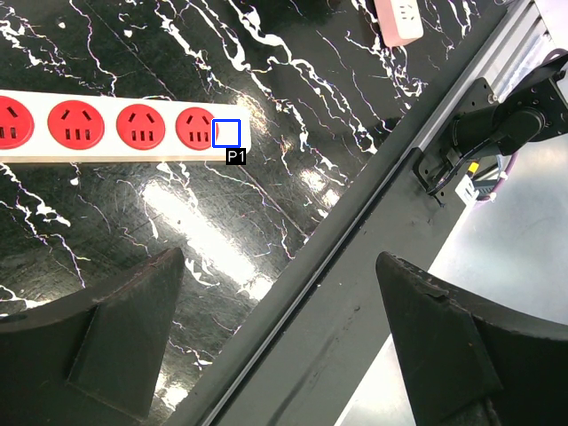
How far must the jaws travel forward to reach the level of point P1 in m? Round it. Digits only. 0.17
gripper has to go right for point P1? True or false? false
